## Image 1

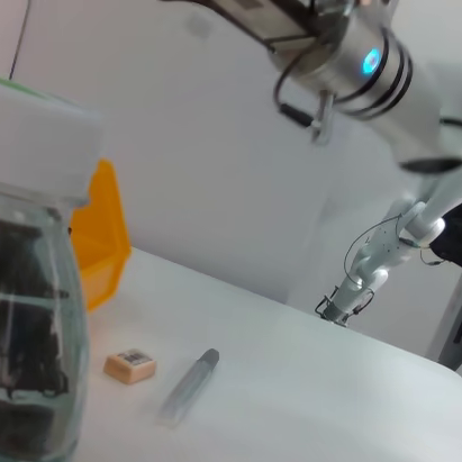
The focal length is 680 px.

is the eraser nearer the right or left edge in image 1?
Left.
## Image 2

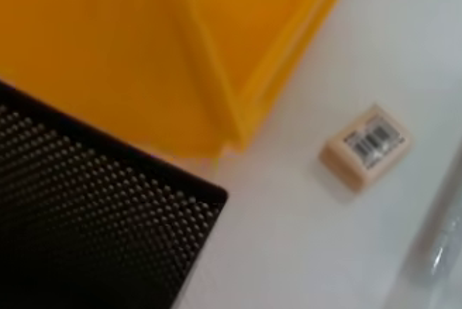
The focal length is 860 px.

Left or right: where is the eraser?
Right.
